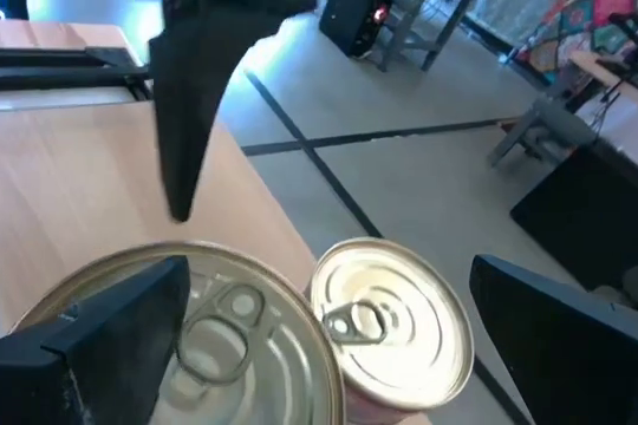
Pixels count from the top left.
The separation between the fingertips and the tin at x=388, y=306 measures 8.7 centimetres.
